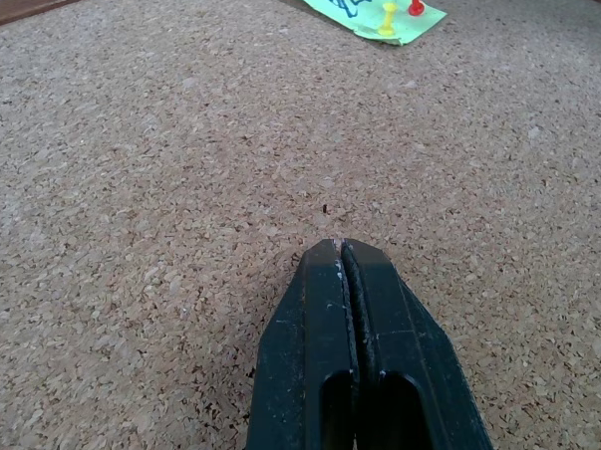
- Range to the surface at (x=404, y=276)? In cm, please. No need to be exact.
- 11 centimeters, roughly.
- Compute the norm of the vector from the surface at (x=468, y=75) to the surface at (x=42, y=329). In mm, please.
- Around 174 millimeters.
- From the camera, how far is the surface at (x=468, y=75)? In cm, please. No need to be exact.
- 17 centimeters from the camera.
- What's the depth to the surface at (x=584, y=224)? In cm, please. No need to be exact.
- Depth: 12 centimeters.
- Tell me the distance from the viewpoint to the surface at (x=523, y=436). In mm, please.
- 86 millimeters.
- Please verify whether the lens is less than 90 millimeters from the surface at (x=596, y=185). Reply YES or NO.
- NO
